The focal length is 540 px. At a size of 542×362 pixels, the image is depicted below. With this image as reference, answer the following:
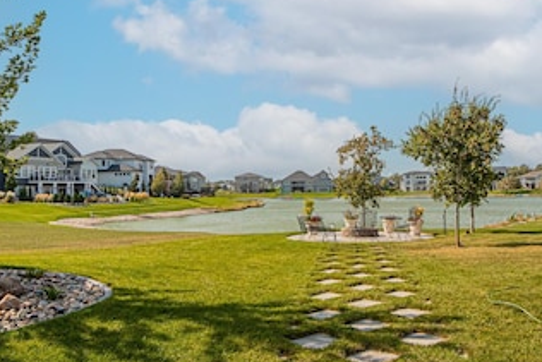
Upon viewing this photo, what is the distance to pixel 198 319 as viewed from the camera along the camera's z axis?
6.05m

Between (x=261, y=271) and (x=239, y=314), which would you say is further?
(x=261, y=271)

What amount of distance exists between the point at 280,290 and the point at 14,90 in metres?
4.60

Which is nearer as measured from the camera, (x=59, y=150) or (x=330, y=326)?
(x=330, y=326)

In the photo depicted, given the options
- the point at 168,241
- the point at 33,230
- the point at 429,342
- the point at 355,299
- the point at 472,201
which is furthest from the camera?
the point at 33,230

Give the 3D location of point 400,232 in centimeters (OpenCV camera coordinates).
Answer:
(518, 205, 2091)

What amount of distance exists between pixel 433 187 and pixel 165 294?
1003 cm

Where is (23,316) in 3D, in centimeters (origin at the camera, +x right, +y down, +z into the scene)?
(-258, 144, 611)

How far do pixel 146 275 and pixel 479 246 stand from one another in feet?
30.1

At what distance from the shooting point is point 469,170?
14548 mm

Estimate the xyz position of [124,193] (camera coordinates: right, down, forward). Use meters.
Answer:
(-19.80, 1.71, 77.98)

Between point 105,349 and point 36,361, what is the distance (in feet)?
1.79

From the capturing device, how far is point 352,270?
10402mm

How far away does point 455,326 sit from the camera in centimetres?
557

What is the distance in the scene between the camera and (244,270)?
10328mm

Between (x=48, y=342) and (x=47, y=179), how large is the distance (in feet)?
252

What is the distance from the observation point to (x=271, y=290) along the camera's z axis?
26.5ft

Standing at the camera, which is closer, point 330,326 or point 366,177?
point 330,326

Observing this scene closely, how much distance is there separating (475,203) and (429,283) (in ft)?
24.6

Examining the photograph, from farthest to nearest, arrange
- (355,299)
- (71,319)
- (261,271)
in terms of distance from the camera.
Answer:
(261,271) → (355,299) → (71,319)

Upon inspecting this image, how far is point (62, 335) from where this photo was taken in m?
5.44

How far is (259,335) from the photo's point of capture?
5428mm

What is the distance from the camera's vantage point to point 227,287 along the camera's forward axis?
823cm
